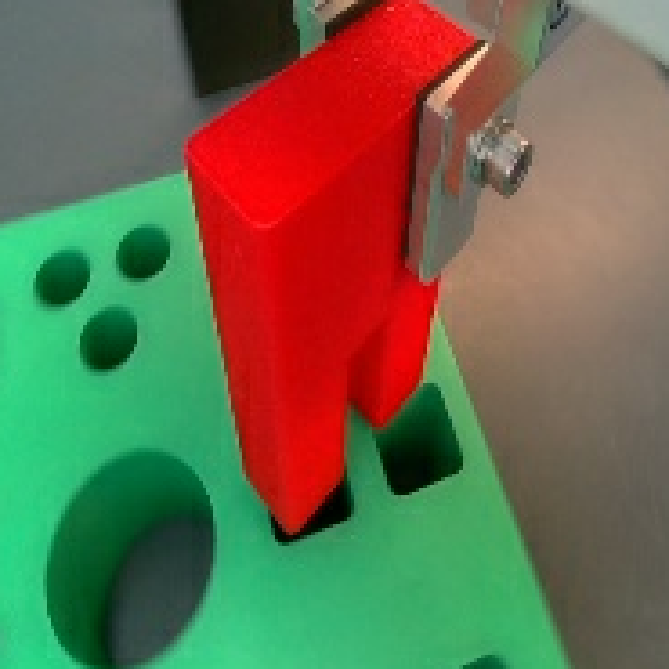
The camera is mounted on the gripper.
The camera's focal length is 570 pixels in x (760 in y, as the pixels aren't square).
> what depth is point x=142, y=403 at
Looks like 203 millimetres.
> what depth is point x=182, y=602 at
Looks like 221 millimetres.
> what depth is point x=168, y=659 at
Looks like 168 millimetres.
